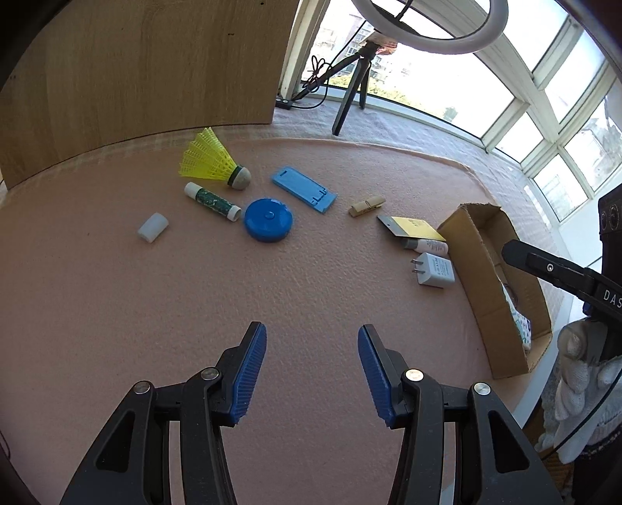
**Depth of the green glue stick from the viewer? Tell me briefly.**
22.3 centimetres.

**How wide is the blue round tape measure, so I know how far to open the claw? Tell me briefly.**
Around 5.0 centimetres across.

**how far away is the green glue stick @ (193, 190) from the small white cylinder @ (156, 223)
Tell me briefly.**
Around 5.4 centimetres, point to point.

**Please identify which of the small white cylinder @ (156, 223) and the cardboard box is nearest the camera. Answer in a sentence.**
That would be the small white cylinder.

